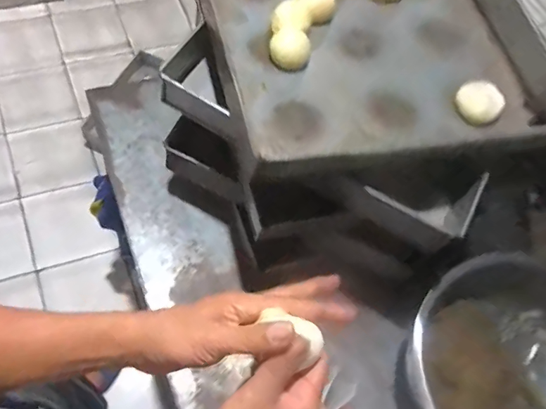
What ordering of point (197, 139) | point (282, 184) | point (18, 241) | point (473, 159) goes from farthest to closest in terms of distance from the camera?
point (18, 241), point (197, 139), point (473, 159), point (282, 184)

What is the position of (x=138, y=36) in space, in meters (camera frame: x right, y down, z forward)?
(-0.708, -0.857, 2.313)

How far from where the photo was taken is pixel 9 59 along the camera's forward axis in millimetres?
1868

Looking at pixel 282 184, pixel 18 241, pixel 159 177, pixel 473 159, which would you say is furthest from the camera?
pixel 18 241

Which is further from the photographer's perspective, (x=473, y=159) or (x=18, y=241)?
(x=18, y=241)

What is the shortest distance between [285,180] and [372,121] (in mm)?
177

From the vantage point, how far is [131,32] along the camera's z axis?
7.574 feet

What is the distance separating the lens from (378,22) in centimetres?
76.7

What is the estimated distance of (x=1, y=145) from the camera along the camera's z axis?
164.2cm

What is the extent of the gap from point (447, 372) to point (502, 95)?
41.1cm

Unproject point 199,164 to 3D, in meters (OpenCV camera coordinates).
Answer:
(-0.129, -0.065, 0.747)

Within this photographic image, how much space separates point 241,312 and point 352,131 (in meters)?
0.387

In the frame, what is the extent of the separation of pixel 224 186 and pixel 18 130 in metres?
1.434

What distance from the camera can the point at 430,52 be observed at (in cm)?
75.1

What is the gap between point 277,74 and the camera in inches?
26.25

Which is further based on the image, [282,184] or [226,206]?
[226,206]

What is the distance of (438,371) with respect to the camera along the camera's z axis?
0.713m

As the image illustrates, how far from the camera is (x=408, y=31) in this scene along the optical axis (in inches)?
30.20

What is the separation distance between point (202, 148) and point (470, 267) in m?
0.454

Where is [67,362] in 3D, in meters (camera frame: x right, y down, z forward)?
(-0.166, 0.127, 0.318)

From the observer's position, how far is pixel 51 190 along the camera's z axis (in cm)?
160.0

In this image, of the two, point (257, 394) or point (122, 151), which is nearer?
point (257, 394)

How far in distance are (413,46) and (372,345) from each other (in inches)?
18.92
